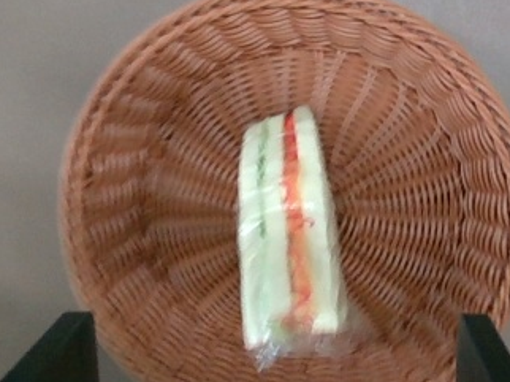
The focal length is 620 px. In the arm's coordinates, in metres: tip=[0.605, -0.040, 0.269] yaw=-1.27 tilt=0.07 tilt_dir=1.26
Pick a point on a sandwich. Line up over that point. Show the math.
Sandwich: at (289, 233)
Spot straight below the gripper: (325, 170)
Gap right in the image ≈ -0.018 m
Gap up in the image ≈ -0.028 m
Image right, in the arm's axes = (cos(yaw), sin(yaw)) = (cos(-1.27), sin(-1.27)) = (0.296, -0.955)
Image up, in the arm's axes = (-sin(yaw), cos(yaw)) = (0.955, 0.296)
Move = gap right × image right + gap up × image up = -0.018 × (0.296, -0.955) + (-0.028) × (0.955, 0.296) = (-0.032, 0.009) m
New position = tip + move = (0.605, -0.040) + (-0.032, 0.009) = (0.573, -0.031) m
Length of the move = √((-0.032)² + 0.009²) = 0.033 m
Lined up before the move (within 0.02 m)? 0.033 ≥ 0.02, so no
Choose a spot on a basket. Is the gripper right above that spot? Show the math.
Basket: at (450, 118)
Spot straight below the gripper: (325, 170)
Gap right in the image ≈ 0.079 m
Gap up in the image ≈ 0.027 m
Image right, in the arm's axes = (cos(yaw), sin(yaw)) = (cos(-1.27), sin(-1.27)) = (0.296, -0.955)
Image up, in the arm's axes = (-sin(yaw), cos(yaw)) = (0.955, 0.296)
Move = gap right × image right + gap up × image up = 0.079 × (0.296, -0.955) + 0.027 × (0.955, 0.296) = (0.049, -0.067) m
New position = tip + move = (0.605, -0.040) + (0.049, -0.067) = (0.654, -0.107) m
Length of the move = √(0.049² + (-0.067)²) = 0.083 m
Lined up (within 0.02 m)? 0.083 ≥ 0.02, so no
